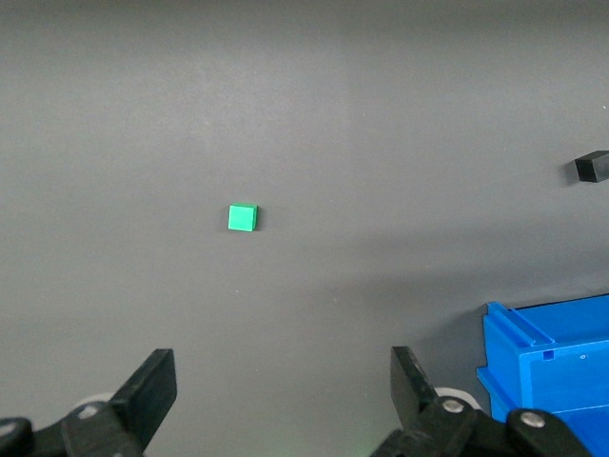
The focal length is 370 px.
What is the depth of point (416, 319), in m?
0.607
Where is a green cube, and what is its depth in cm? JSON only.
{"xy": [242, 213], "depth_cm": 56.4}
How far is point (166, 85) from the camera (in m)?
0.541
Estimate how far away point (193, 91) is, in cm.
54.2
